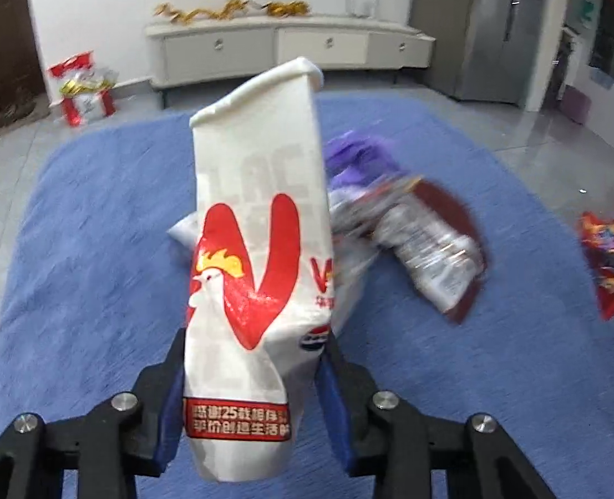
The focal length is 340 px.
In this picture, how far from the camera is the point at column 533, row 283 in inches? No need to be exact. 11 inches
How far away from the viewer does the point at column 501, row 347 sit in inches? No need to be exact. 9 inches
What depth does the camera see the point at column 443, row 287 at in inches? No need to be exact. 10 inches
